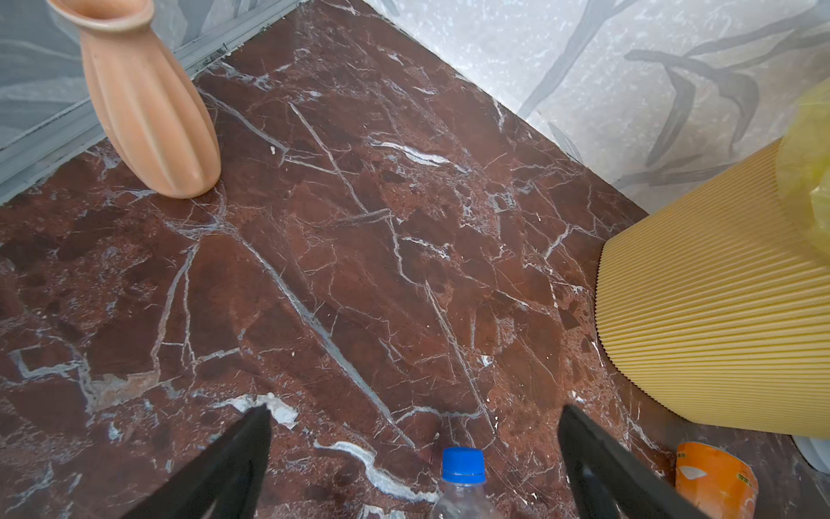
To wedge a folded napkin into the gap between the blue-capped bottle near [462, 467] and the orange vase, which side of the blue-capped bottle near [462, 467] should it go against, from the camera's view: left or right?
Left.
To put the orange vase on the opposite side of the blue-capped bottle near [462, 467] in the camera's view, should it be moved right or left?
Right.
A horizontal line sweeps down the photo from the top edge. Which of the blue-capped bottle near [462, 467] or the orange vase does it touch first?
The orange vase.
